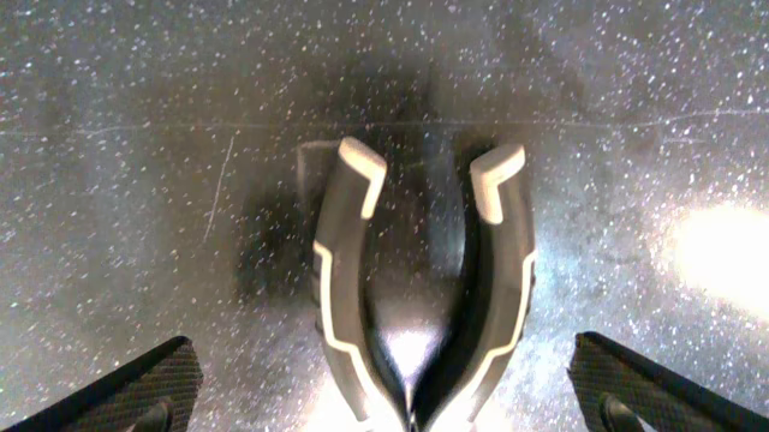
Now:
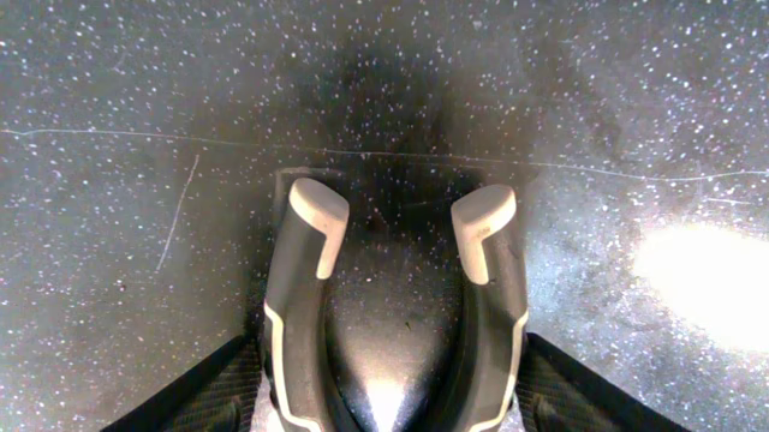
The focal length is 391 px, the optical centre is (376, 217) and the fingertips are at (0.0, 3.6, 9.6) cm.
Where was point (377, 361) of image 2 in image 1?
[393, 307]
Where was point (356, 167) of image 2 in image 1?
[363, 137]
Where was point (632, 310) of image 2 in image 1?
[614, 245]
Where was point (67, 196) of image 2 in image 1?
[130, 181]
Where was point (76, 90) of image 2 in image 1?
[134, 93]
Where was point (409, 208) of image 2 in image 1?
[409, 168]
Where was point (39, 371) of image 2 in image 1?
[113, 334]
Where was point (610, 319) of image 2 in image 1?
[596, 255]
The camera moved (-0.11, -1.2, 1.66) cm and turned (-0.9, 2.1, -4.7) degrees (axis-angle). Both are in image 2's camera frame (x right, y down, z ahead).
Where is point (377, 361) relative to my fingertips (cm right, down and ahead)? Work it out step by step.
Match in image 1: (393, 307)
Lens distortion: small
Without the rotation = (393, 307) rotated by (0.9, -2.1, 4.7) degrees = (371, 301)
Parallax in y = 301 - 361 = -60 px
Pixels from centre = 301 - 217 = 84 px
Depth = (focal length * move down - pixels from centre * move ahead) / parallax = (391 * (-1.2) - 84 * 1.66) / (-60) = (-469.2 - 139.44) / (-60) = -608.64 / (-60) = 10.1 cm
Right of the camera = (x - centre x) * depth / focal length = (377 - 376) * 10.1 / 391 = 0.0 cm
Down from the camera = (y - centre y) * depth / focal length = (361 - 217) * 10.1 / 391 = 3.7 cm
From the fingertips = (right, down, depth) - fingertips = (0.0, 3.7, 10.1) - (0.0, 3.6, 9.6) = (0.0, 0.1, 0.5) cm
Between the fingers? yes
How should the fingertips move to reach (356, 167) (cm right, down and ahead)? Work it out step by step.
Match in image 1: (363, 137)
Lens distortion: small
Without the rotation = (363, 137) rotated by (0.9, -2.1, 4.7) degrees = (355, 129)
Parallax in y = 129 - 167 = -38 px
Pixels from centre = 129 - 217 = -88 px
Depth = (focal length * move down - pixels from centre * move ahead) / parallax = (391 * (-1.2) - (-88) * 1.66) / (-38) = (-469.2 - (-146.08)) / (-38) = -323.12 / (-38) = 8.5 cm
Right of the camera = (x - centre x) * depth / focal length = (356 - 376) * 8.5 / 391 = -0.4 cm
Down from the camera = (y - centre y) * depth / focal length = (167 - 217) * 8.5 / 391 = -1.1 cm
From the fingertips = (right, down, depth) - fingertips = (-0.4, -1.1, 8.5) - (0.0, 3.6, 9.6) = (-0.4, -4.7, -1.1) cm
Between the fingers? no
